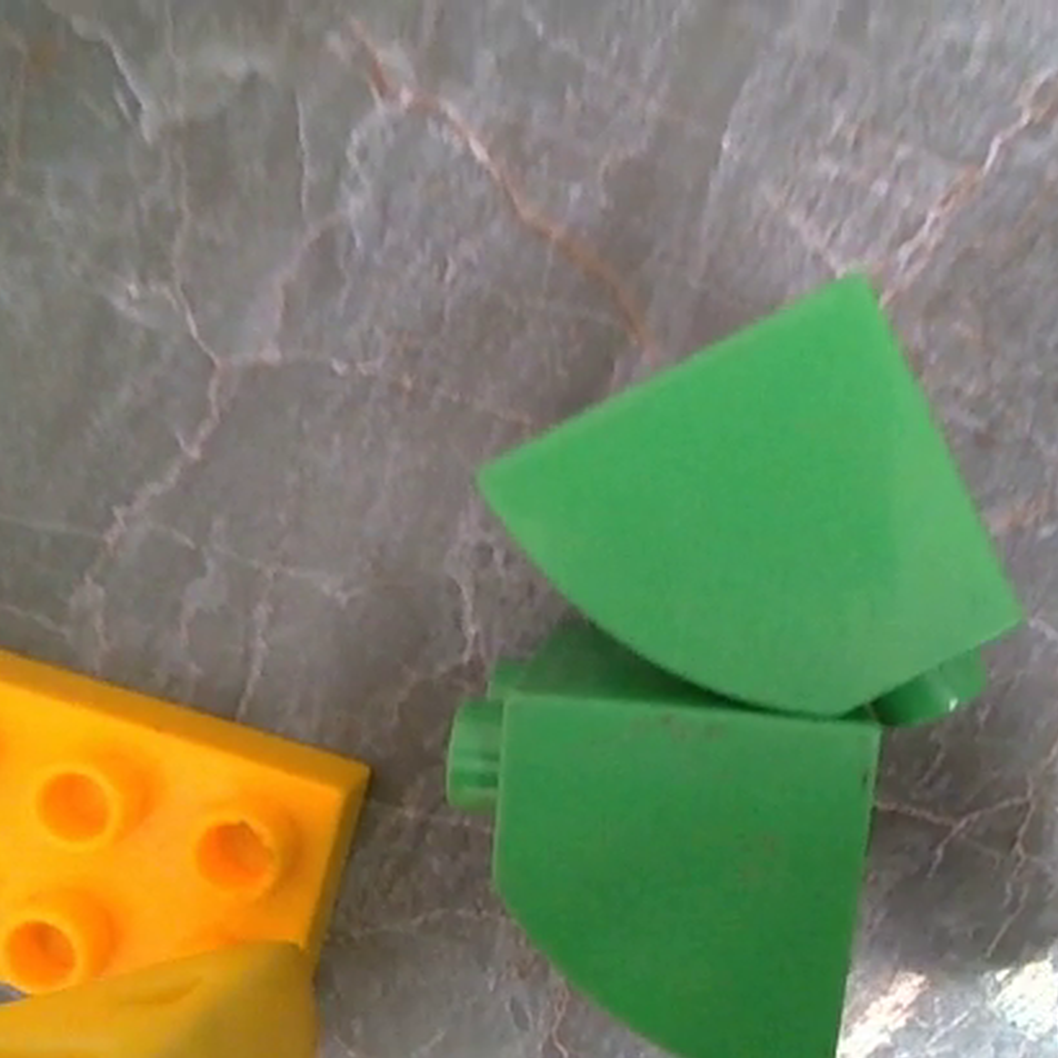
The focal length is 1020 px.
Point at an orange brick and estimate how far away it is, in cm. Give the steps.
Position in the image: (60, 827)
Edge pixels: (20, 985), (109, 686)
Span in the image = √((109 - 20)² + (985 - 686)²) = 312 px
Real span ≈ 3.1 cm
Distance = focal length × real span / span in the image = 1020 × 3.1 / 312 = 10.1 cm
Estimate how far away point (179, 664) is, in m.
0.109
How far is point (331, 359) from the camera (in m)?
0.103
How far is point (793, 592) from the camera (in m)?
0.074
